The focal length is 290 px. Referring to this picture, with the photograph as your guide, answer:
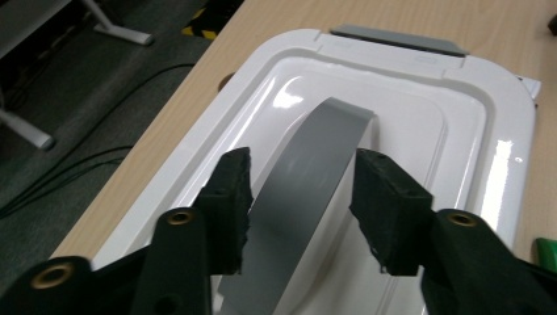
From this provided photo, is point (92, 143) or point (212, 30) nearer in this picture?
point (92, 143)

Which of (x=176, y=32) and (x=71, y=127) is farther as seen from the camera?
(x=176, y=32)

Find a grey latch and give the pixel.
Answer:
[397, 40]

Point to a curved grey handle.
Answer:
(309, 177)

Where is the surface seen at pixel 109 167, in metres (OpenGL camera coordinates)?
(-0.737, -0.042, -1.237)

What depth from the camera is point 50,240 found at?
1.112 m

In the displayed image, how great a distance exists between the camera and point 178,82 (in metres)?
1.431

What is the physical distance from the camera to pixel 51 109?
5.043 feet

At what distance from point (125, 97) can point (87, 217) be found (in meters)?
1.311

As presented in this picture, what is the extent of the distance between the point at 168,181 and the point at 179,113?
0.198 metres

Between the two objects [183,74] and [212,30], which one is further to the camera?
[212,30]

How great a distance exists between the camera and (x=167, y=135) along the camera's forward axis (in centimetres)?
36.9

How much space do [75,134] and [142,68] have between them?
47.7cm

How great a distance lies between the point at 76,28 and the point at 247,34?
82.07 inches

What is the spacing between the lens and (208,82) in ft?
1.320

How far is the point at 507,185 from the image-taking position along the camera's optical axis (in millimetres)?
156

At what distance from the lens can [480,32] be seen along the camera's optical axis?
1.123 feet

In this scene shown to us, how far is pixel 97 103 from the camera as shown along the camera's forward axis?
4.860ft

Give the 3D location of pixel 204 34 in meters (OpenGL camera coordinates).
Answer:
(-0.412, 0.682, -1.573)
